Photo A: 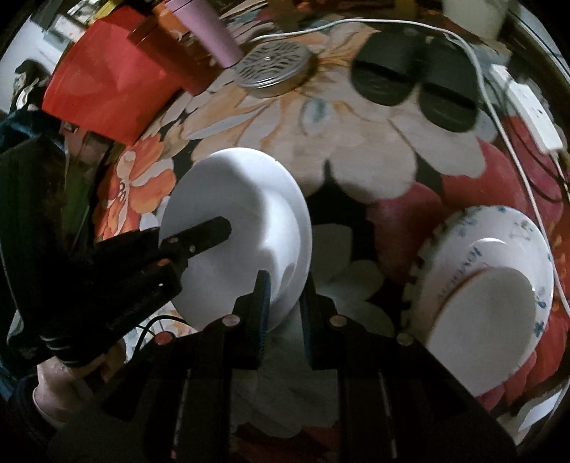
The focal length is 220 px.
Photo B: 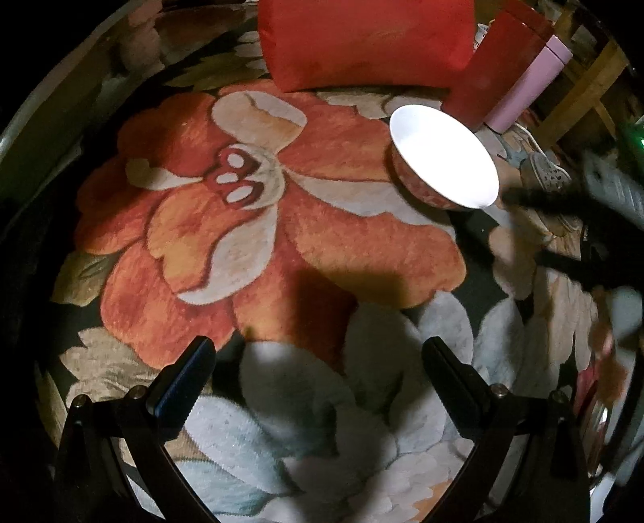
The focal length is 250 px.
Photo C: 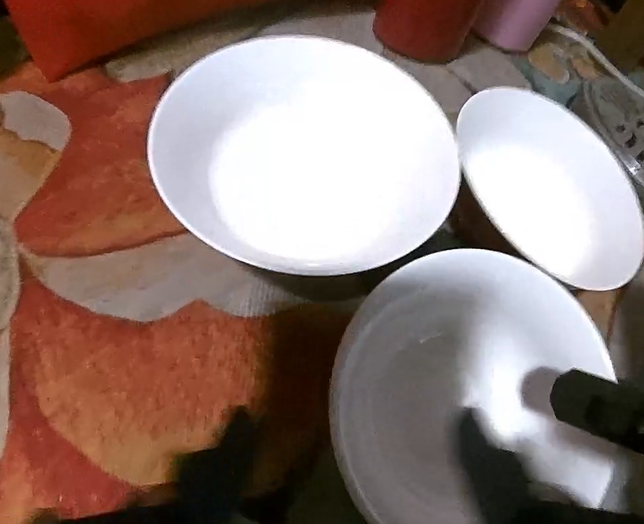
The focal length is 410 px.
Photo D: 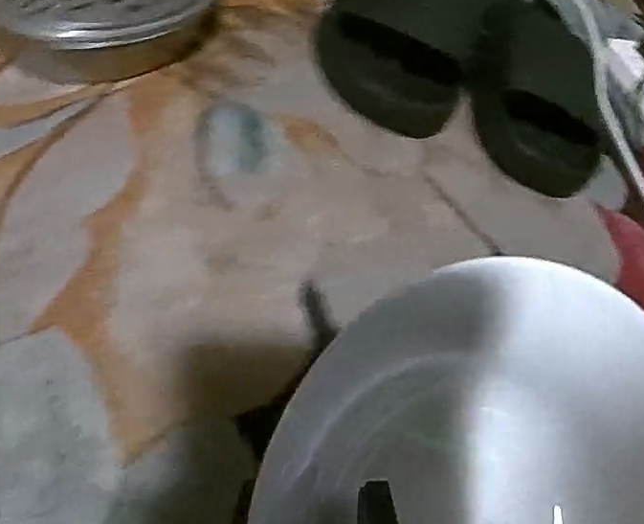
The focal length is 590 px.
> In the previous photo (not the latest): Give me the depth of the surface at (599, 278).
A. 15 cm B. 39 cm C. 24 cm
A
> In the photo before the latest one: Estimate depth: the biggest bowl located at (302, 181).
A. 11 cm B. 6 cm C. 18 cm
C
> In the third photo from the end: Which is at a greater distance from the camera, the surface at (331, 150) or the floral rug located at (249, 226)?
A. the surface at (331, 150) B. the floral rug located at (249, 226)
A
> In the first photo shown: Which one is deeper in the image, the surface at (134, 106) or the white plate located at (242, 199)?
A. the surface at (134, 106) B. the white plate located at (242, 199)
A
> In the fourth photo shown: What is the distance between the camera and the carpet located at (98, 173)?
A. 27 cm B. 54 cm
A
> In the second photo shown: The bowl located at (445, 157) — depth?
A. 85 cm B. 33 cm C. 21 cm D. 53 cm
C
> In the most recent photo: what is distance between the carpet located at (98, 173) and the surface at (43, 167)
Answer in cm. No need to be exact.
3 cm.
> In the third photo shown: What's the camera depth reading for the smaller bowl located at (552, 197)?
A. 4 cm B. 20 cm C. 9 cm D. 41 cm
B
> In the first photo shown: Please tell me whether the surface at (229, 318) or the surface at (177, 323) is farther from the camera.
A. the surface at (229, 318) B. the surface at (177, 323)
B
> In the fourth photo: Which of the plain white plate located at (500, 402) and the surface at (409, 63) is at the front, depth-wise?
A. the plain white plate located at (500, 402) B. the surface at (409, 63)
A
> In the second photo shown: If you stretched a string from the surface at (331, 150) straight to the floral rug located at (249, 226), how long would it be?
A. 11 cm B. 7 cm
A
